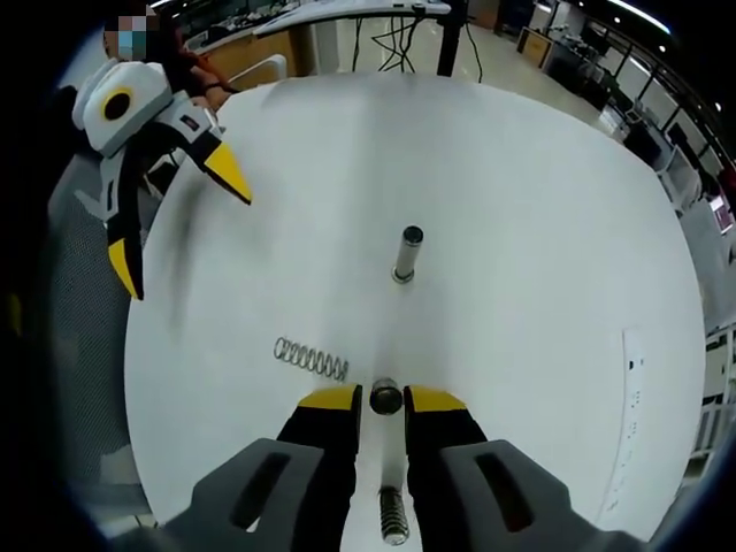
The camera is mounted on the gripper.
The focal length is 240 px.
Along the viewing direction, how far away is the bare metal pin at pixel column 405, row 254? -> approximately 14.2 centimetres
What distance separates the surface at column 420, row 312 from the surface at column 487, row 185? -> approximately 14.9 centimetres
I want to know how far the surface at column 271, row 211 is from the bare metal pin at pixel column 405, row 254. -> approximately 13.6 centimetres
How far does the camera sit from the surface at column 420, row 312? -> approximately 17.3 centimetres
